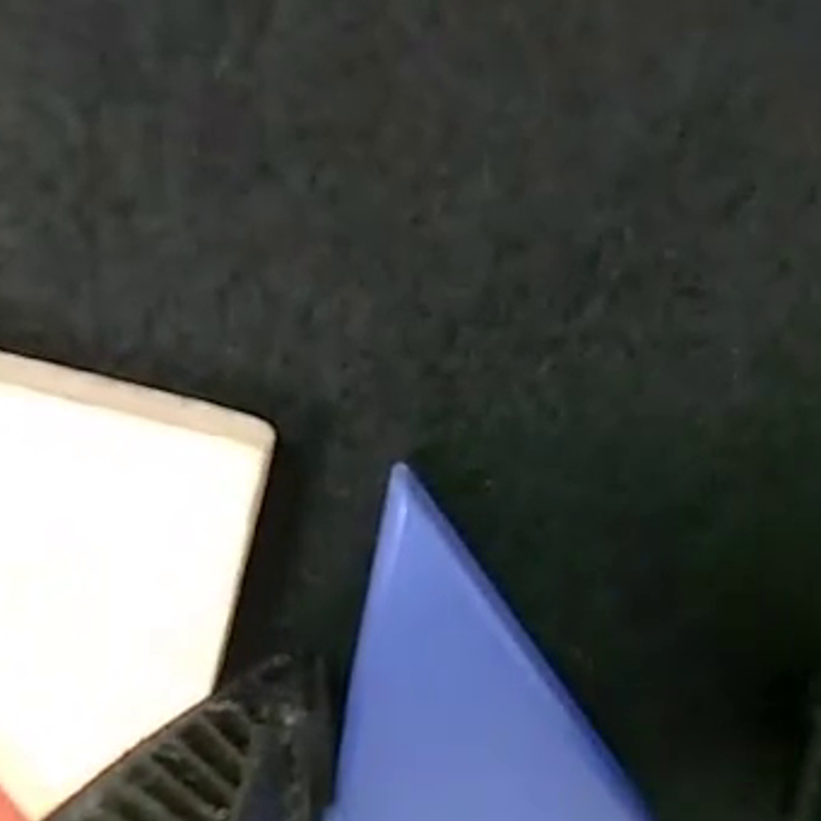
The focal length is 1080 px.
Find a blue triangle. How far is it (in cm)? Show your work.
Location: (482, 798)
Edges: (342, 744), (642, 803)
Size in pixels = sqrt((642 - 342)**2 + (803 - 744)**2) = 306 px
True size ~ 3.2 cm
Depth = focal length * true size / size in pixels = 1080 * 3.2 / 306 = 11.3 cm
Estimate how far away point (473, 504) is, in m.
0.106
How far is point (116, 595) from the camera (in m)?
0.106
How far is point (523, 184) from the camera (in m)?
0.094
